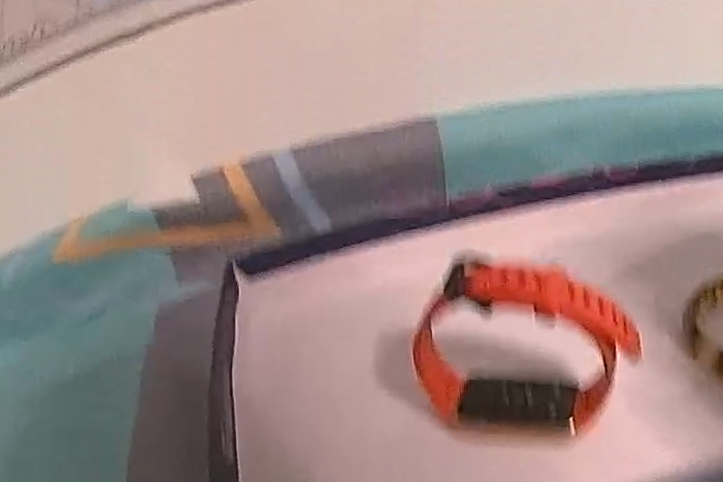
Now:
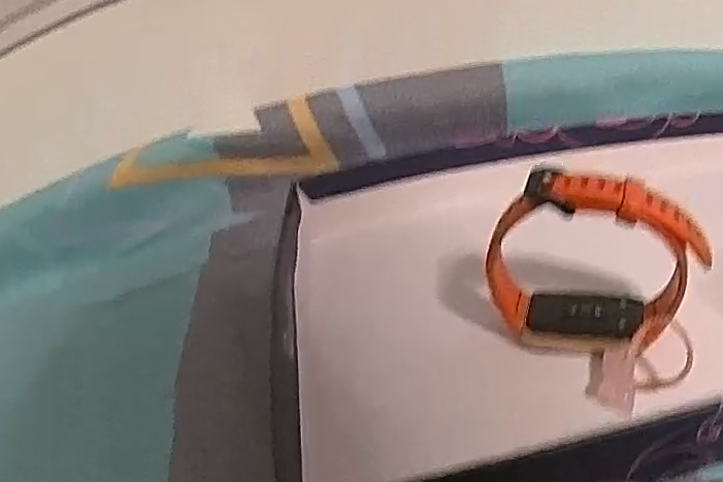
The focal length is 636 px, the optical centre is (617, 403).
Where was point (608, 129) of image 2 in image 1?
[543, 187]
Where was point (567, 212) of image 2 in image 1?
[487, 309]
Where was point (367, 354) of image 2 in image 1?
[306, 445]
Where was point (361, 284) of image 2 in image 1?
[299, 367]
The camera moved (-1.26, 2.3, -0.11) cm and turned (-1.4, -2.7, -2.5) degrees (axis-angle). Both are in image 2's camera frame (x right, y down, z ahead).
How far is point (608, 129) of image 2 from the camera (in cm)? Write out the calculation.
Match in image 1: (543, 187)
Lens distortion: too large to triangulate
Depth by eye ≈ 29.5 cm
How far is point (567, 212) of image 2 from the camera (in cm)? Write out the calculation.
Match in image 1: (487, 309)
Lens distortion: too large to triangulate
Depth by eye ≈ 18.1 cm
